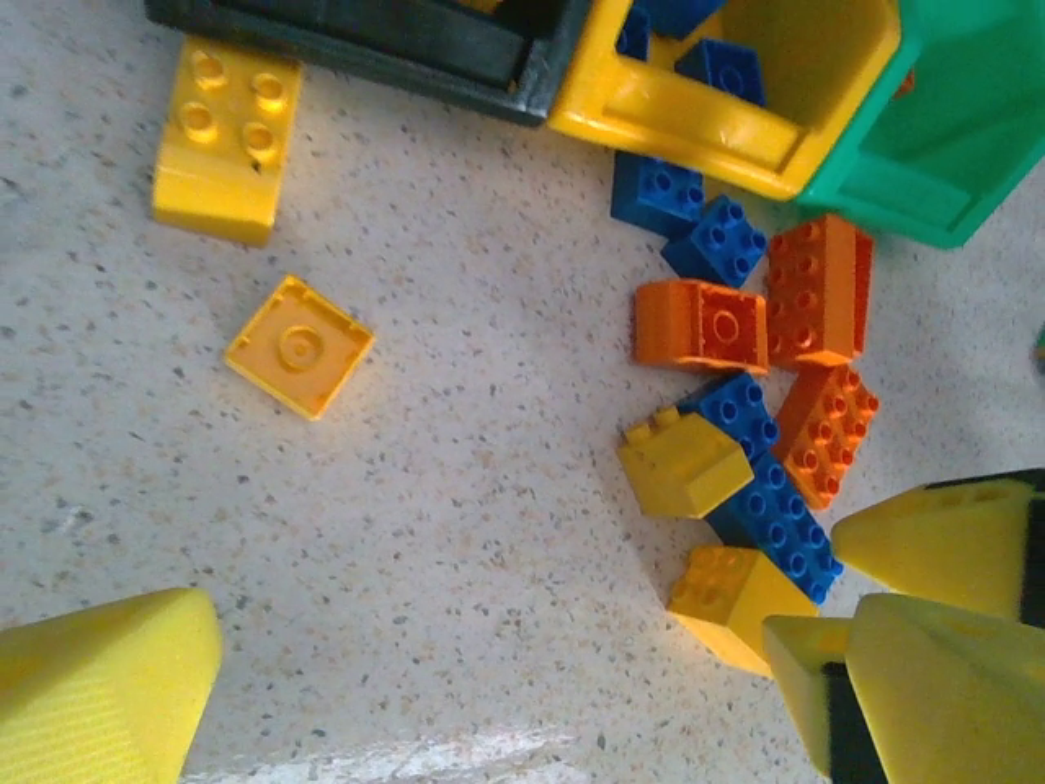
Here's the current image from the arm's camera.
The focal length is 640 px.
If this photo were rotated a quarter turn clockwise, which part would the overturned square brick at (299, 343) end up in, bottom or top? top
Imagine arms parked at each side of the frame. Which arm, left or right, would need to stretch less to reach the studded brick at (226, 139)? left
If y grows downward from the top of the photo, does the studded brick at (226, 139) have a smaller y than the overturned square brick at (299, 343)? yes
